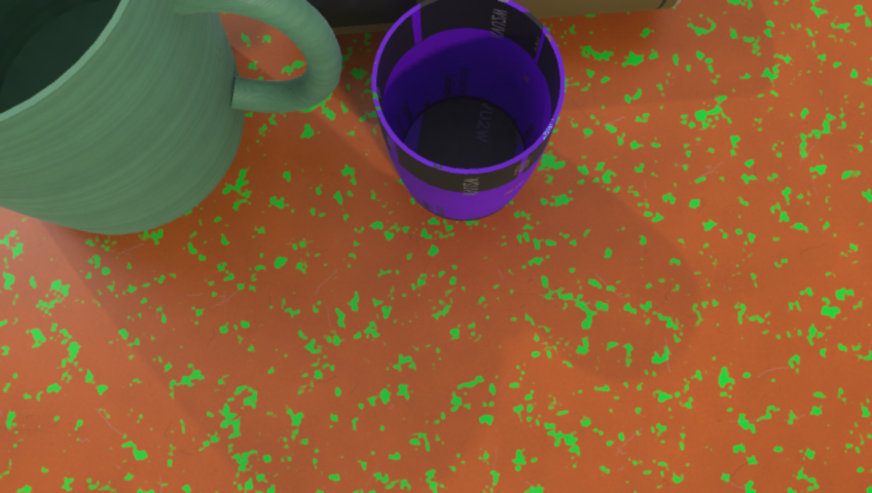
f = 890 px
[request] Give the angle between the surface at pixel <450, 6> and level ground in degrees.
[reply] 90
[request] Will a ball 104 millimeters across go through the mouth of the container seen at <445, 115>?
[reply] no
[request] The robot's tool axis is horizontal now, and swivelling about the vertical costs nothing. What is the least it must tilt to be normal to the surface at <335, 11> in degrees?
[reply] 16
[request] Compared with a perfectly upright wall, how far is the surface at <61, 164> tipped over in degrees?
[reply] 1
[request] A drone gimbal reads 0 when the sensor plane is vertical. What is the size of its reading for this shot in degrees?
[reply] 79
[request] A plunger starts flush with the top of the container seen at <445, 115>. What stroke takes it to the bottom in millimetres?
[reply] 68
